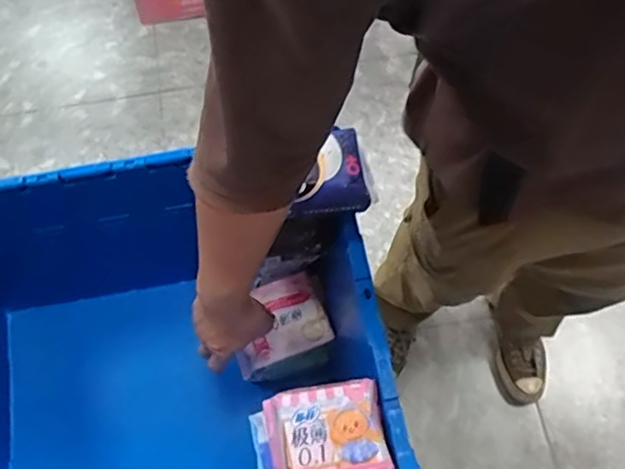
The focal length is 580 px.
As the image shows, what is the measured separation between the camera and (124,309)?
1.003 meters

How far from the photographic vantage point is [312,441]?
1.850ft

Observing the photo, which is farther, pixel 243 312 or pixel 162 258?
pixel 162 258

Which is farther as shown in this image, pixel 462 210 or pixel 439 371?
pixel 439 371

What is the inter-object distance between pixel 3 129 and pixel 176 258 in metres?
1.153

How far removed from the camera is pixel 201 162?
43.5cm

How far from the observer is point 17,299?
0.895 meters

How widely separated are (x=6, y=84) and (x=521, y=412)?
1768 millimetres

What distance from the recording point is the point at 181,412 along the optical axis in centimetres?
98.0

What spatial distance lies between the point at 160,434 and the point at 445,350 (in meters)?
0.789

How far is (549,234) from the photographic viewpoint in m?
0.586

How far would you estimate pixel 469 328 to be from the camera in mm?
1508

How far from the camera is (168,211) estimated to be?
2.521 feet

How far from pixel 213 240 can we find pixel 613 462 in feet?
4.150

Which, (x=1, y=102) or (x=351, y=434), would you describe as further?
(x=1, y=102)

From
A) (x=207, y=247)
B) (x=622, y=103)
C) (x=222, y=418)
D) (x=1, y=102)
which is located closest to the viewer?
(x=622, y=103)

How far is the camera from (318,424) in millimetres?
569

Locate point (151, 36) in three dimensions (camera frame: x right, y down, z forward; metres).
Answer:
(-0.523, -0.638, 1.854)

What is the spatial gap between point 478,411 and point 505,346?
0.554 feet

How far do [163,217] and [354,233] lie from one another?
0.916ft

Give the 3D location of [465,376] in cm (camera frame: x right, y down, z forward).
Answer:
(37.5, 35.4, 144.2)

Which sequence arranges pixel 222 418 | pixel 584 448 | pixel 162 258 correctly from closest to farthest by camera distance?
pixel 162 258, pixel 222 418, pixel 584 448

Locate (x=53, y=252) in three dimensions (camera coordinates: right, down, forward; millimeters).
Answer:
(-372, 27, 803)
